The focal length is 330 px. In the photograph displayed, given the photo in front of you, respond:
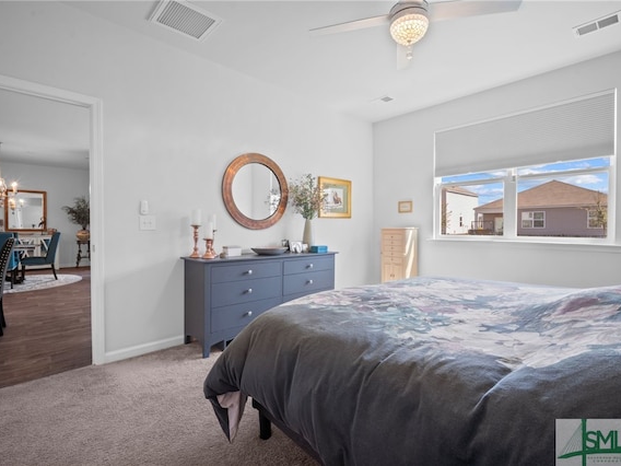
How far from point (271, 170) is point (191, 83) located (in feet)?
3.89

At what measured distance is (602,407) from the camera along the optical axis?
0.65 meters

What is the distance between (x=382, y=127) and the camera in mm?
4963

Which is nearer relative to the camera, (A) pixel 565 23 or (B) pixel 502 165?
(A) pixel 565 23

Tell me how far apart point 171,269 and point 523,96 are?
4119mm

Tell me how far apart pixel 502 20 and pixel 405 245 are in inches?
101

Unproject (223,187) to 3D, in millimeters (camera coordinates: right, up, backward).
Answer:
(-894, 469, -3405)

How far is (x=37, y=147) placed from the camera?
6756 millimetres

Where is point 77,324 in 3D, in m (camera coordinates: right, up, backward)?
(-2.67, -1.04, -3.82)

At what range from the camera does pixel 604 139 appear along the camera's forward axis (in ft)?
10.1

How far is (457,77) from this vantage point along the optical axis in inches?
137

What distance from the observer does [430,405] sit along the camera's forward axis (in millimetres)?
825

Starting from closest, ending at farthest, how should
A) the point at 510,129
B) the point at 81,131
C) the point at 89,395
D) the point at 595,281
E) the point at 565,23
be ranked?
the point at 89,395 < the point at 565,23 < the point at 595,281 < the point at 510,129 < the point at 81,131

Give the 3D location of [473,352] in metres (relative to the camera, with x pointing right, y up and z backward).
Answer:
(0.49, -0.36, -0.97)

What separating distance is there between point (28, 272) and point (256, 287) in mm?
7531

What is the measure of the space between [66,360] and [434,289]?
9.85 feet

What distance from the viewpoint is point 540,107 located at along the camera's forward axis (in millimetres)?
3443

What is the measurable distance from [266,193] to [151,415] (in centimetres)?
244

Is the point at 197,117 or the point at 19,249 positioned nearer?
the point at 197,117

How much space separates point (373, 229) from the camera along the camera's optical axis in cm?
509

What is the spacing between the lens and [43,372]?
2558mm

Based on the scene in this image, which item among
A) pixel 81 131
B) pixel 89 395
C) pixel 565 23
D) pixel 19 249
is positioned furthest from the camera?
pixel 19 249
